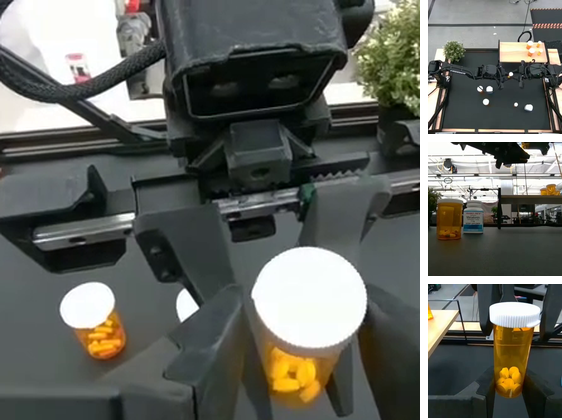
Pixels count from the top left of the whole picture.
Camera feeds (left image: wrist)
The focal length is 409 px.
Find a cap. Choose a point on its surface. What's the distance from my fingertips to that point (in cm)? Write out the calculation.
Where the fingertips would meet: pixel (298, 298), depth ≈ 10.9 cm
Cap: pixel (308, 297), depth ≈ 9.6 cm
Ahead = object depth - fingertip depth = 9.6 - 10.9 = -1.3 cm
Right of the fingertips ≈ 0.1 cm
Down from the fingertips ≈ -0.3 cm
Distance = √(ahead² + right² + down²) = √((-1.3)² + 0.1² + (-0.3)²) = 1.3 cm
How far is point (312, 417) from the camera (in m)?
0.351
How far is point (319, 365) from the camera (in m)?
0.102
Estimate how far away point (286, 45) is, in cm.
10.0
